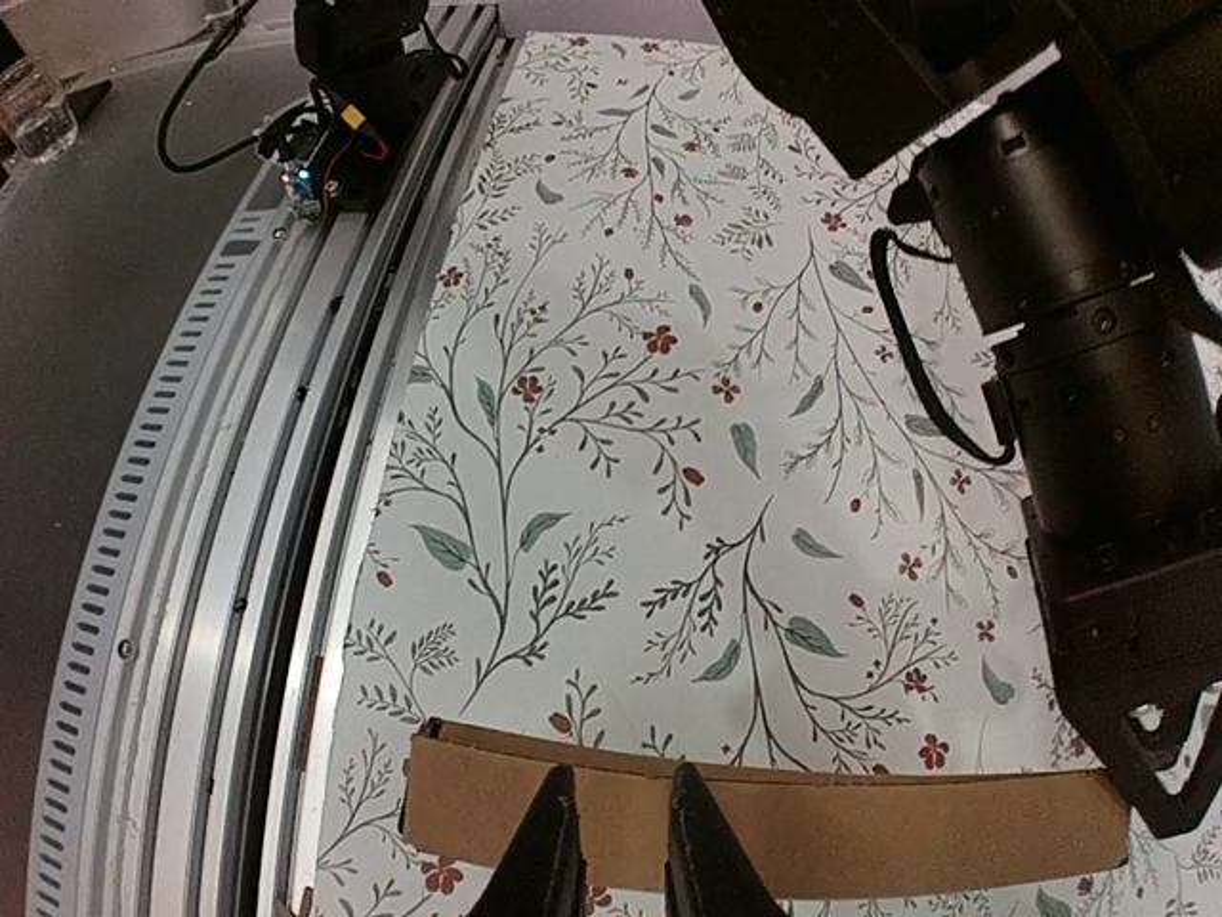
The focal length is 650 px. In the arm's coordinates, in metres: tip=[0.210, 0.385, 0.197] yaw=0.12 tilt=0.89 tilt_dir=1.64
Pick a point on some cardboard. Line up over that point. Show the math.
Cardboard: at (825, 835)
Spot straight below the gripper: (612, 783)
Error right in the image: about 0.047 m
Error up in the image: about -0.016 m
Image right, in the arm's axes = (cos(yaw), sin(yaw)) = (cos(0.12), sin(0.12)) = (0.993, 0.120)
Image up, in the arm's axes = (-sin(yaw), cos(yaw)) = (-0.120, 0.993)
Move = error right * image right + error up * image up = 0.047 * (0.993, 0.120) + (-0.016) * (-0.120, 0.993) = (0.049, -0.010) m
New position = tip + move = (0.210, 0.385) + (0.049, -0.010) = (0.259, 0.375) m
Length of the move = sqrt(0.049^2 + (-0.010)^2) = 0.050 m
Lined up before the move (within 0.02 m)? 0.050 >= 0.02, so no
